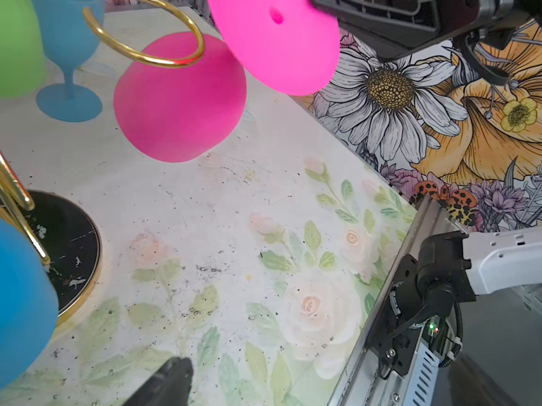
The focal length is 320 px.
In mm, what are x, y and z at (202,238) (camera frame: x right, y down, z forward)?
(-88, 45, 456)

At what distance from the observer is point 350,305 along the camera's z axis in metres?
0.471

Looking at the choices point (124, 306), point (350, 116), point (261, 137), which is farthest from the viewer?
point (350, 116)

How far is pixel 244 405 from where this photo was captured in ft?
1.179

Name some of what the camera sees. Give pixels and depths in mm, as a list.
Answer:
- pink foot disc (272, 13): 155 mm

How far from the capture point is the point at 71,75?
0.472 meters

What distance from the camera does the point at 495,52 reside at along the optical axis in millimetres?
514

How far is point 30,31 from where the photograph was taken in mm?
290

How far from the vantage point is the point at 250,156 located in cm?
57.7

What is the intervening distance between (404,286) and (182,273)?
12.62 inches

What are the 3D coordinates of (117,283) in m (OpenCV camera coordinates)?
(-0.166, 0.084, 0.391)

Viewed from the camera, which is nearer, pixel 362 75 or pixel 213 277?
pixel 213 277

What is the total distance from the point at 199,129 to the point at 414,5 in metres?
0.160

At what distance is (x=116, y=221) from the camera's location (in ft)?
1.416

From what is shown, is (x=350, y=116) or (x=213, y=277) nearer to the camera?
(x=213, y=277)

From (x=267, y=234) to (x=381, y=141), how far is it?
39.8 centimetres

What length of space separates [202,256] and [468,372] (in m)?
0.387

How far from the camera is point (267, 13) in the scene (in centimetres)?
15.0
